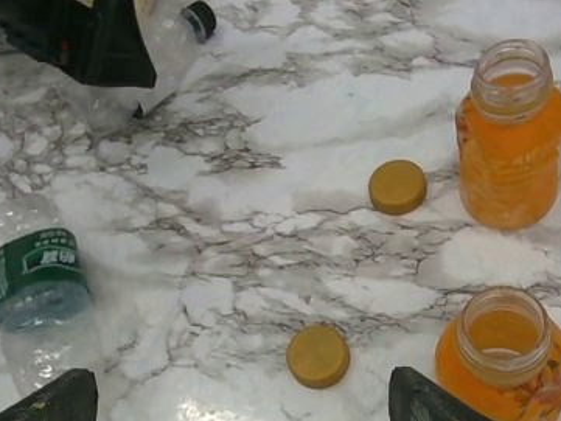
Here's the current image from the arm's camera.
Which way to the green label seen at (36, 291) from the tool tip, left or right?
Should be left.

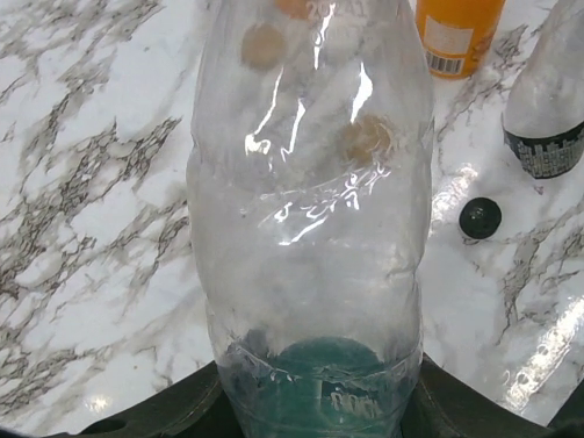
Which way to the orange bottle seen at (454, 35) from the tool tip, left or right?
Should be right.

